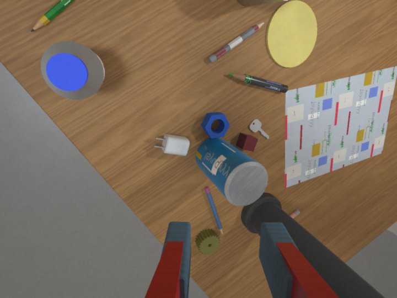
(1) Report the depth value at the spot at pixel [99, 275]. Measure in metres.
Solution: 1.37
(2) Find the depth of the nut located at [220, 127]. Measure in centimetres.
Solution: 39
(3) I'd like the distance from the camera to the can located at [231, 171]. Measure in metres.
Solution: 0.29
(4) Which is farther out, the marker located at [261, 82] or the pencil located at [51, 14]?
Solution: marker
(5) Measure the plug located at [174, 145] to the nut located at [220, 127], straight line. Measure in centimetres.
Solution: 9
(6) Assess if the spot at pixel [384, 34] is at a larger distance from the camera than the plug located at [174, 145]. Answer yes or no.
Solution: Yes.
